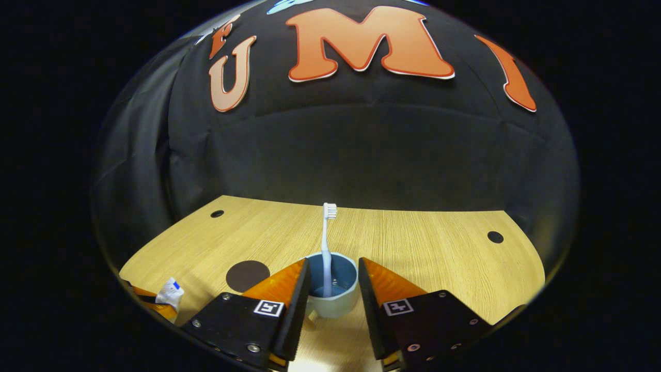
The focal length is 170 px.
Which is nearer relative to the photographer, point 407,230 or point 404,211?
point 407,230

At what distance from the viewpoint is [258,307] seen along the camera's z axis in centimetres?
6.1

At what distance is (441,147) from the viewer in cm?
28.7

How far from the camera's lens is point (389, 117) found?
291mm

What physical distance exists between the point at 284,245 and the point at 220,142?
0.457 m

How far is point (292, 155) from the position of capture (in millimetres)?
414

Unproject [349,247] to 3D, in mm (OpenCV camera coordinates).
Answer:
(34, 126, 304)

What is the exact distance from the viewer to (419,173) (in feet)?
1.119

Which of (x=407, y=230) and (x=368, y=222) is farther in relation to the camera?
(x=368, y=222)

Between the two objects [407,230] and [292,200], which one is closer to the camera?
[407,230]

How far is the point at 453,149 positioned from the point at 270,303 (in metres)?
0.406

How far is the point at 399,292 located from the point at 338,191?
0.362 m

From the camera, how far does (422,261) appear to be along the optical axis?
239 millimetres

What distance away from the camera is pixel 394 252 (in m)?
0.273

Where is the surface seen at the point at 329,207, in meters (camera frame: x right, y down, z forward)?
(-0.003, 0.024, 0.207)

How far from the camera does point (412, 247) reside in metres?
0.278

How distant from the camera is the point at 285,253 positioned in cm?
29.6

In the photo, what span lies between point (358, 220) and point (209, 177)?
0.621 metres

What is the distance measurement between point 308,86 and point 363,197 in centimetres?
33.6

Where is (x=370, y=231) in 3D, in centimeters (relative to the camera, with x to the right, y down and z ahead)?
(8.5, 10.2, 34.6)

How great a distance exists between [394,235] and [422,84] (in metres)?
0.363

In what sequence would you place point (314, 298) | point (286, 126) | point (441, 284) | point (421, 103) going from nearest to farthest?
1. point (314, 298)
2. point (441, 284)
3. point (421, 103)
4. point (286, 126)

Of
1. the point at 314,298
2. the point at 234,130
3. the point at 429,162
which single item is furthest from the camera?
the point at 234,130
